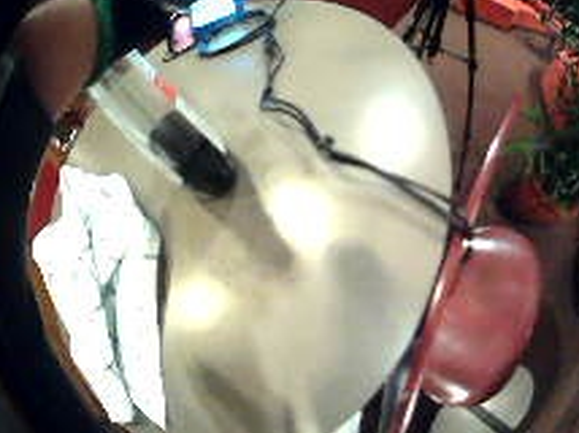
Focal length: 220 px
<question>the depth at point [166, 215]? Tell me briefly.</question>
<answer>20.8 cm from the camera.</answer>
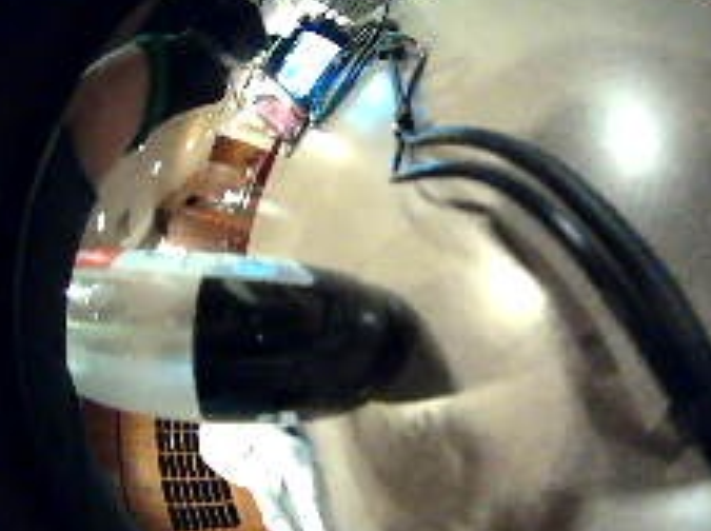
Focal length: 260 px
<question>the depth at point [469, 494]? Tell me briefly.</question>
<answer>5.6 cm from the camera.</answer>
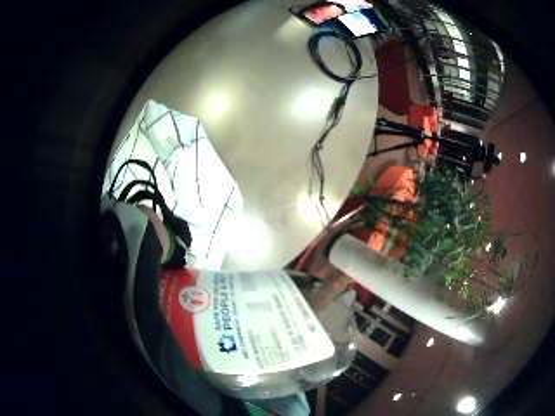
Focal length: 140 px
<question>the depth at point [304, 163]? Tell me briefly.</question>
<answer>28.0 cm from the camera.</answer>
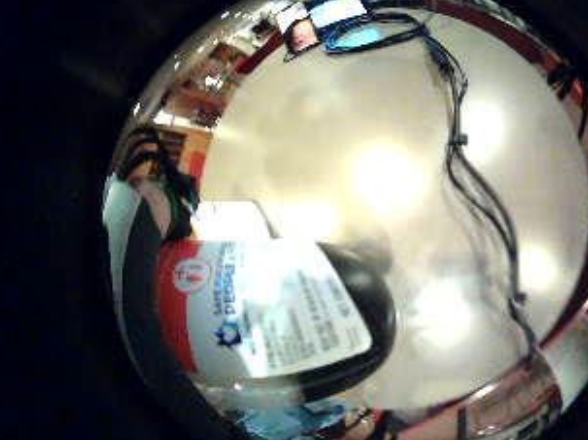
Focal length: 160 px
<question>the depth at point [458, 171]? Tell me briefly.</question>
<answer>6.6 cm from the camera.</answer>
